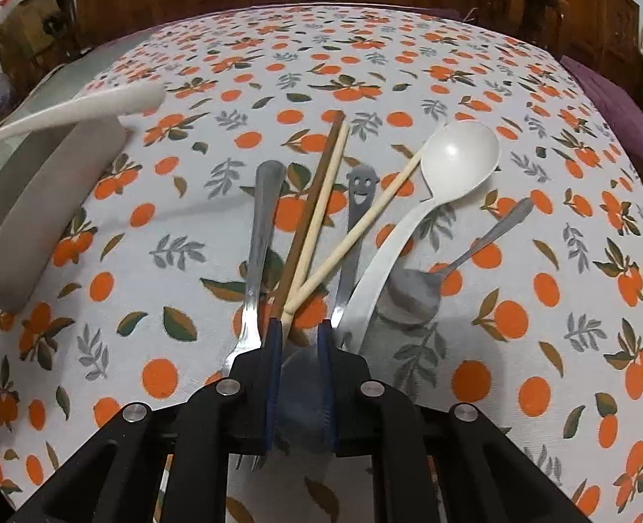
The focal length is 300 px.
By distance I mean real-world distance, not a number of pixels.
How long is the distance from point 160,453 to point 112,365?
0.100 m

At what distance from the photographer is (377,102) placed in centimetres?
23.0

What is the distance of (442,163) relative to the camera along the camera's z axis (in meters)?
0.174

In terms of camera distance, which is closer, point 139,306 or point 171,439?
point 171,439

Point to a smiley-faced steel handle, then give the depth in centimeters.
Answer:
(353,218), 16.9 centimeters

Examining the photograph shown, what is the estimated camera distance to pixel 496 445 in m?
0.056

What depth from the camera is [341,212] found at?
0.561ft

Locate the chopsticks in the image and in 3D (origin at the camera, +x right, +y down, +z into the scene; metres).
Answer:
(316,213), at (-0.003, -0.027, 0.171)

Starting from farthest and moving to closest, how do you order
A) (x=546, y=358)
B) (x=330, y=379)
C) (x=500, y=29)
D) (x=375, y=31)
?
(x=500, y=29), (x=375, y=31), (x=546, y=358), (x=330, y=379)

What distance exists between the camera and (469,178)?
161 millimetres

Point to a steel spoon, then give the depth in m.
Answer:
(420,292), 0.136 m

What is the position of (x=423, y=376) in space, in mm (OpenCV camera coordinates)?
(46, 51, 124)

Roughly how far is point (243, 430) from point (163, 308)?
0.105 m

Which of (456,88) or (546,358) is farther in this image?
(456,88)

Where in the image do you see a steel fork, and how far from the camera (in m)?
[260,238], 0.164 m

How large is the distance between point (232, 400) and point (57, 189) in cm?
22.3

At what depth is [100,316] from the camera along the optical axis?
0.471 ft

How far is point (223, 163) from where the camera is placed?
0.200 metres

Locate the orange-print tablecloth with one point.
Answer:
[524, 317]

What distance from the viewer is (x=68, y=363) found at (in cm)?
12.8

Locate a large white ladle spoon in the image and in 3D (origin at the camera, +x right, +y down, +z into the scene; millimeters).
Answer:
[460, 158], at (87, -63, 168)

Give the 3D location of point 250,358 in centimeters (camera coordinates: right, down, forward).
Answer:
(-2.3, 3.1, 9.3)
